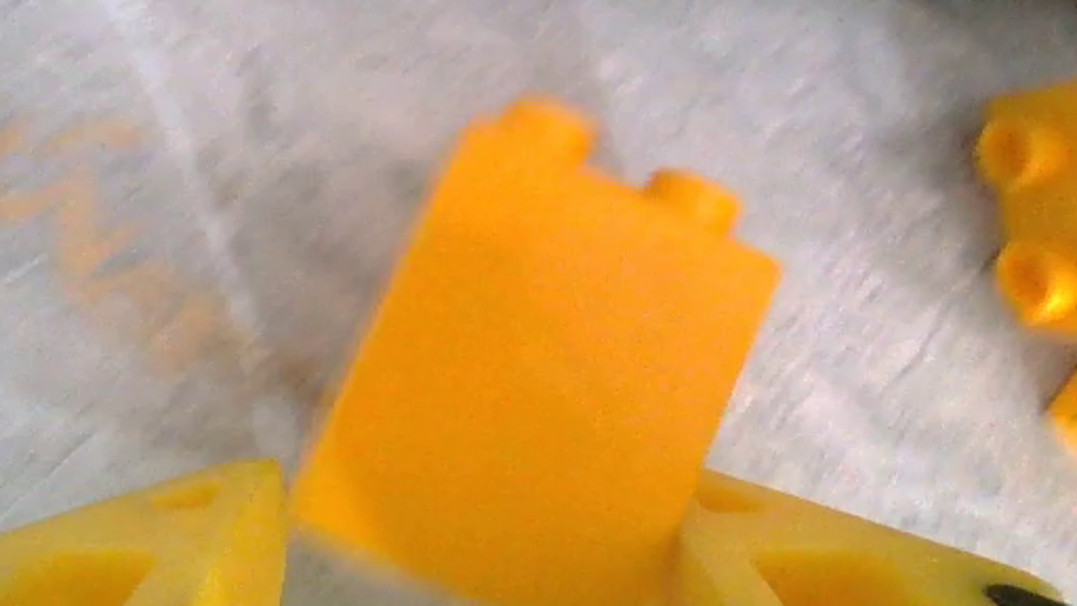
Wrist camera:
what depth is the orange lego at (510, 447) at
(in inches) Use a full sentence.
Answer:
The distance between the lens and the orange lego at (510, 447) is 2.8 in.
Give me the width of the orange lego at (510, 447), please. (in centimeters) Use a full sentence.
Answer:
To fit around the orange lego at (510, 447), the fingers should spread 3.1 cm.
